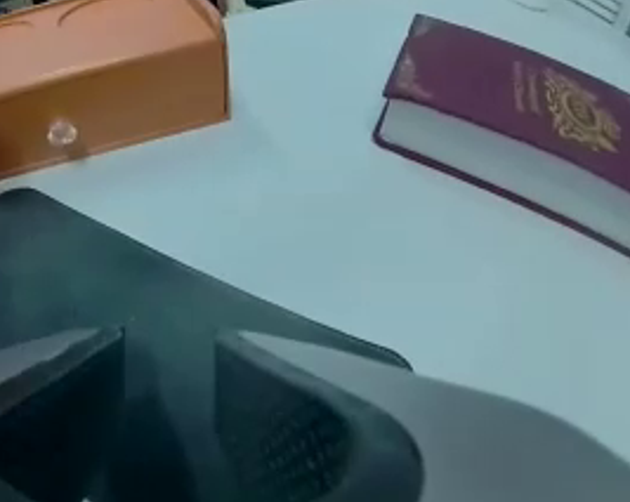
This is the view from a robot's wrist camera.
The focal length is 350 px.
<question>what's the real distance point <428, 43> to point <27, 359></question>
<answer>Around 312 millimeters.</answer>
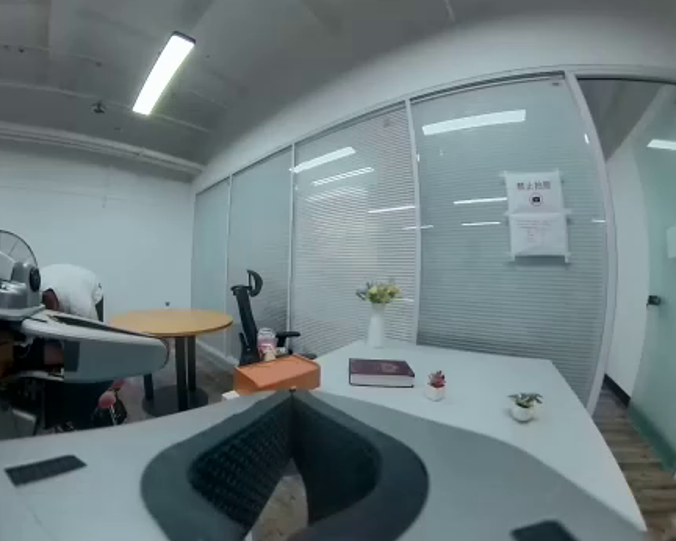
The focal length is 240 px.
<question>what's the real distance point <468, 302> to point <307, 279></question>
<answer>Around 1190 millimeters.</answer>
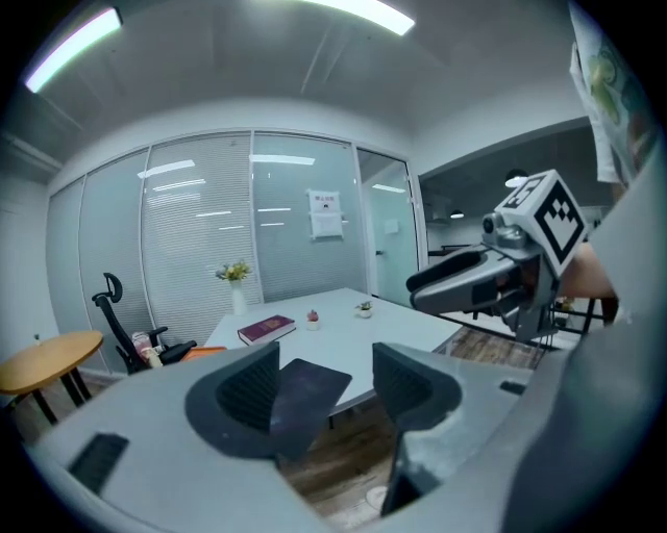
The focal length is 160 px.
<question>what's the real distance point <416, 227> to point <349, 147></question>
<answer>Around 1375 millimeters.</answer>
